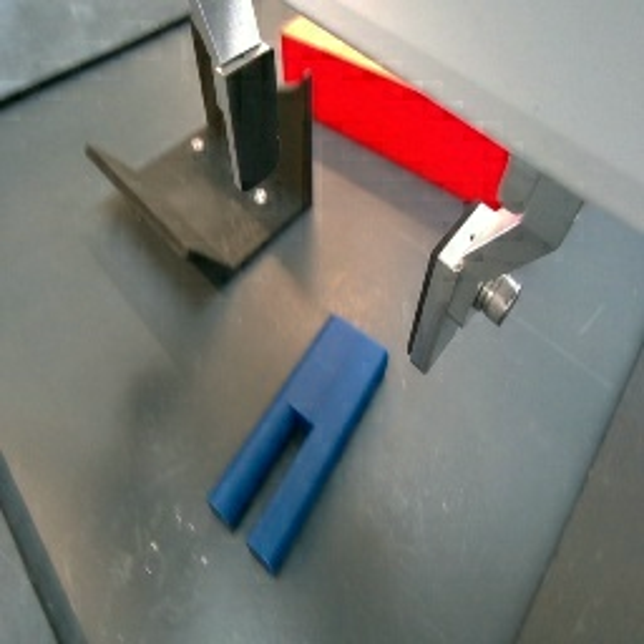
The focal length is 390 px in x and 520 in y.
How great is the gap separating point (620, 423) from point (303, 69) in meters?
0.290

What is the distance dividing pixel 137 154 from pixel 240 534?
10.20 inches

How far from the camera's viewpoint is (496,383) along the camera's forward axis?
0.216 m

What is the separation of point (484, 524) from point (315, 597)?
0.081 meters

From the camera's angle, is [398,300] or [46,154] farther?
[46,154]

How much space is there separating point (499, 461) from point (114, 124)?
36.6cm

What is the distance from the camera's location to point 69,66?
1.279ft

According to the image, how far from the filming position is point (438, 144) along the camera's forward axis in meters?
0.284

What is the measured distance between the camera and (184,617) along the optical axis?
16.3 cm

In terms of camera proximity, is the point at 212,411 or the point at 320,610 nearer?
the point at 320,610

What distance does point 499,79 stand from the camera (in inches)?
2.48

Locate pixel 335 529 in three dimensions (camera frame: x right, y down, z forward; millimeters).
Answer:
(10, 72, 180)

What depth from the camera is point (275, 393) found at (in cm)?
21.5

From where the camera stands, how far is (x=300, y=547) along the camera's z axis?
177 millimetres

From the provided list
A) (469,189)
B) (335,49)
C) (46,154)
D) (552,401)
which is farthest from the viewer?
(46,154)

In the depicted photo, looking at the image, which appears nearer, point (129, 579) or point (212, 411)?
point (129, 579)

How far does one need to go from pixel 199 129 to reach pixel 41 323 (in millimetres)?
168

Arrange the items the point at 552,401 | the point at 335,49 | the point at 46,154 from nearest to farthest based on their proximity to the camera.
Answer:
1. the point at 552,401
2. the point at 335,49
3. the point at 46,154

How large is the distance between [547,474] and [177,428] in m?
0.187

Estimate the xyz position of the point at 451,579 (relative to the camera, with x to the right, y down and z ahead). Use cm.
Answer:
(5.9, 8.4, 16.9)

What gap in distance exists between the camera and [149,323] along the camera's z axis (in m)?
0.240

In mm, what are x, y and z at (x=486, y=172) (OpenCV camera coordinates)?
(119, -78, 271)

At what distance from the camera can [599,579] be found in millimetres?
148
